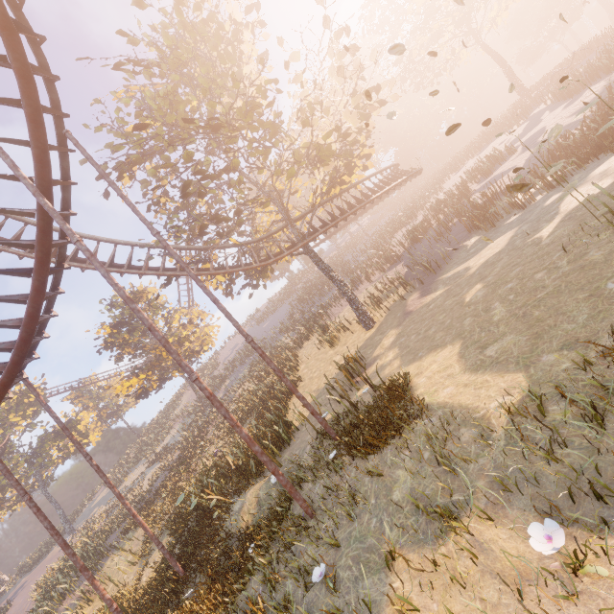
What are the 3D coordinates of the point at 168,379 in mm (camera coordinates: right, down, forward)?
(-13138, 6864, 29094)

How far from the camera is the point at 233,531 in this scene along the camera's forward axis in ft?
33.2

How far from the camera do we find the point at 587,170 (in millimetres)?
12484

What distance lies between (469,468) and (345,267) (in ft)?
124

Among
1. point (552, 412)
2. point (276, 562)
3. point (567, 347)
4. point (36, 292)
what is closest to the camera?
point (552, 412)

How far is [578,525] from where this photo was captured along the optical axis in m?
3.19

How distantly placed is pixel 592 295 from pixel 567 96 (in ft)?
95.6

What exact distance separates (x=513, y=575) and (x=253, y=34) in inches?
970

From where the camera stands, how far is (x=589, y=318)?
5.22 m

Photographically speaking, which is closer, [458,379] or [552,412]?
[552,412]

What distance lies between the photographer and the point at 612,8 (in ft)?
161

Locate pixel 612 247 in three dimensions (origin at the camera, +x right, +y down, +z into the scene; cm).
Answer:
(619, -121, 621)

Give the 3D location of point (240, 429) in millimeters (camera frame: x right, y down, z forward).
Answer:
(-1392, 2554, 6410)

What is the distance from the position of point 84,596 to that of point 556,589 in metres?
25.8

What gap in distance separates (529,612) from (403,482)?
2559mm

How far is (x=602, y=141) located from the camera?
42.1 ft

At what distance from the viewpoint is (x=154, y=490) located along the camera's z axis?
25531 millimetres

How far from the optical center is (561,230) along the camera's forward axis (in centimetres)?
894

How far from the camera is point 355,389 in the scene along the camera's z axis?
12.0m

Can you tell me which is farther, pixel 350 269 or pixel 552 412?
pixel 350 269

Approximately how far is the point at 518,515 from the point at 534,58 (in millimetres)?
69914

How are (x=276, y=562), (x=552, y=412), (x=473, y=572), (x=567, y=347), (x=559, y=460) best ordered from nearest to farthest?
(x=473, y=572) → (x=559, y=460) → (x=552, y=412) → (x=567, y=347) → (x=276, y=562)

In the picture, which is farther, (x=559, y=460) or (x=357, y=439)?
(x=357, y=439)
